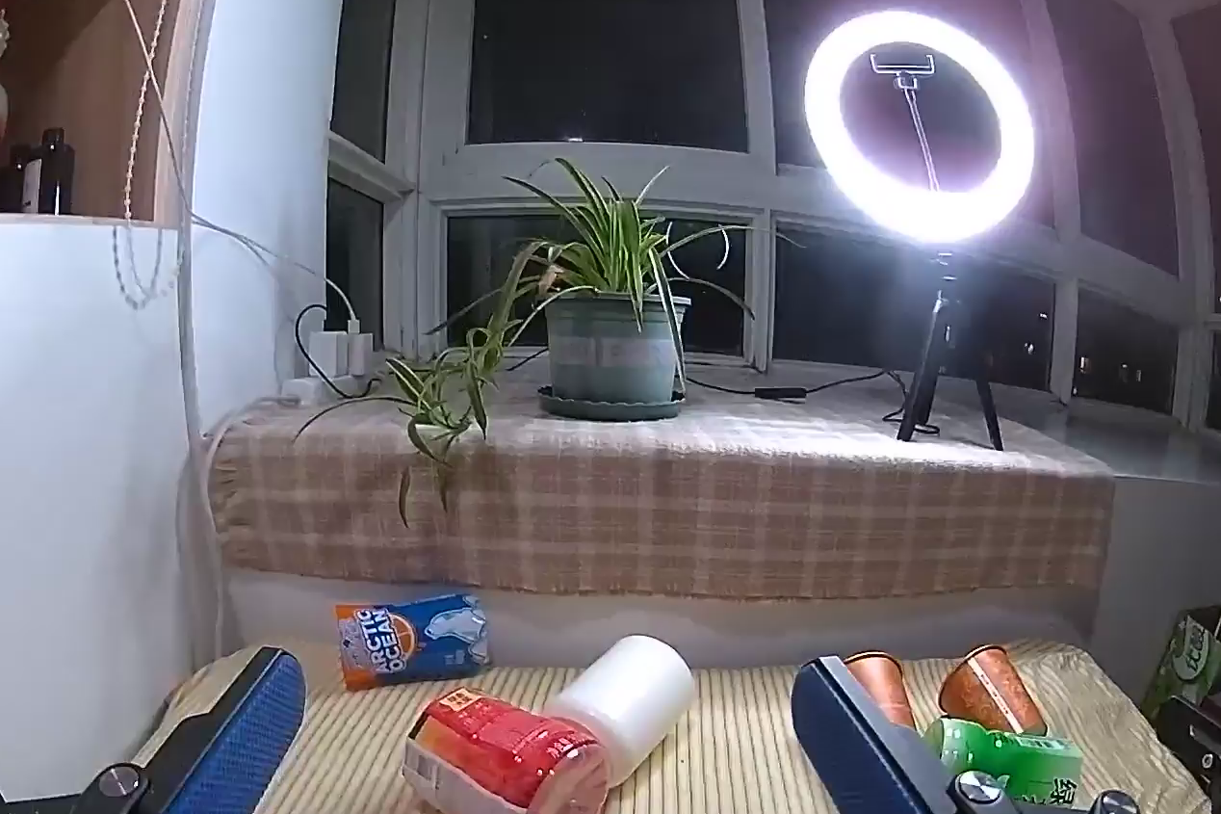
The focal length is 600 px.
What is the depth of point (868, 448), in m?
0.450
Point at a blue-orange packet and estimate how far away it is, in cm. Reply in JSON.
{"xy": [429, 639], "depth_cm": 44.7}
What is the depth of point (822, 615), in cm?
47.7
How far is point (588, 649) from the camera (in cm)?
50.5
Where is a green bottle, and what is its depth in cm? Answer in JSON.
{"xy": [1007, 756], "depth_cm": 25.1}
